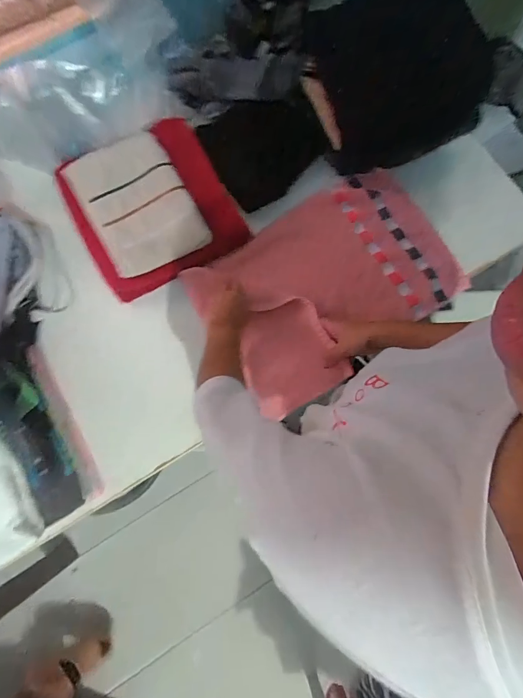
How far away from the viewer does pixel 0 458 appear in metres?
0.42

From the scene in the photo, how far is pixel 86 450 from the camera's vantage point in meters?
0.60

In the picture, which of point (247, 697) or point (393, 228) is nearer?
point (393, 228)

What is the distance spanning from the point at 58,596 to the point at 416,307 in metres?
1.31

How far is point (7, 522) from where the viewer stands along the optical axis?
0.41m

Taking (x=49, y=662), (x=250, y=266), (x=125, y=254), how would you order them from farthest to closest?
(x=49, y=662) > (x=250, y=266) > (x=125, y=254)

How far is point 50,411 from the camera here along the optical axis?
22.21 inches

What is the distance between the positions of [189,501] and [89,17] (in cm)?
134.1

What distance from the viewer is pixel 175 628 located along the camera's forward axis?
118.7 centimetres

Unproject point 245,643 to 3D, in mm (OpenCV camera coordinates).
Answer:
(-50, 947, 1169)

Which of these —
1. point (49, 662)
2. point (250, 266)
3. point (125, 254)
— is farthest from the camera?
point (49, 662)

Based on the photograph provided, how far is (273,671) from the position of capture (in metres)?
1.14

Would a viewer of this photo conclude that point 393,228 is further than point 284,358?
Yes

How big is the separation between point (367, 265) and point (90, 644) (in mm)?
1360

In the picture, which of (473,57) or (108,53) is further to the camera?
(473,57)

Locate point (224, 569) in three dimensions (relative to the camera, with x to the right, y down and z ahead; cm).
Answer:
(-12.9, 76.3, 125.7)

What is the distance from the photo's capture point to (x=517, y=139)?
103.8 centimetres

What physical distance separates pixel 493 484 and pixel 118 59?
912 millimetres

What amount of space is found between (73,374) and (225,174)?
53.5cm

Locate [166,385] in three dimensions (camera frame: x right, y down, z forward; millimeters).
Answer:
(-179, 70, 688)

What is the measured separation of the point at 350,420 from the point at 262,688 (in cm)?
134.4

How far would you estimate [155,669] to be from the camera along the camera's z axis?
114.2 cm

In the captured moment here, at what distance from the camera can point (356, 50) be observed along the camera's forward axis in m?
0.86
